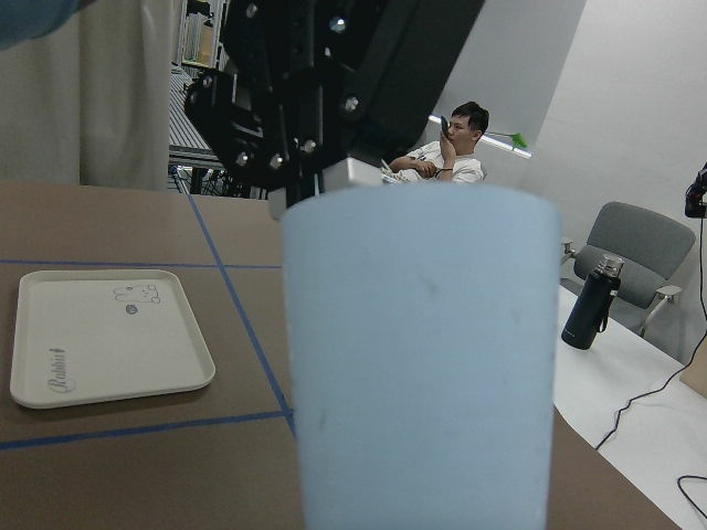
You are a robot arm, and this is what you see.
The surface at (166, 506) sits 475 mm from the camera.
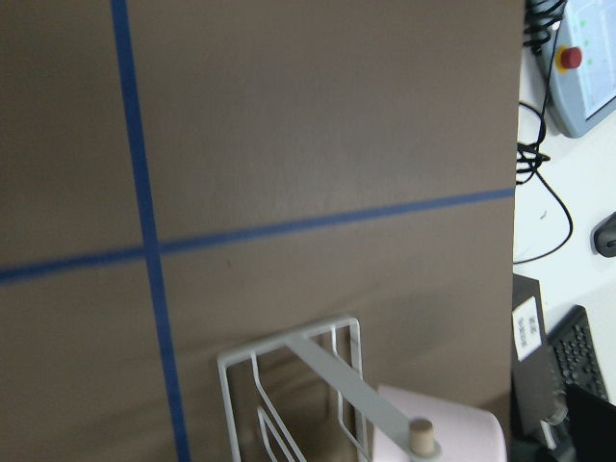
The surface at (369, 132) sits 400 mm from the camera.
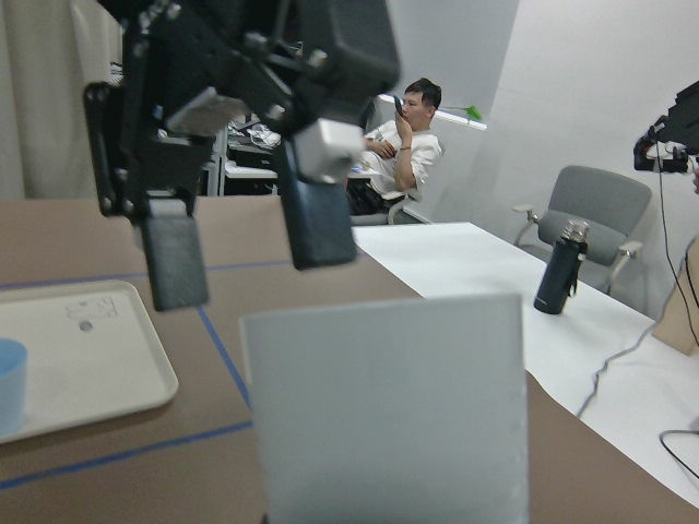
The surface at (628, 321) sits 1238 mm from the camera.
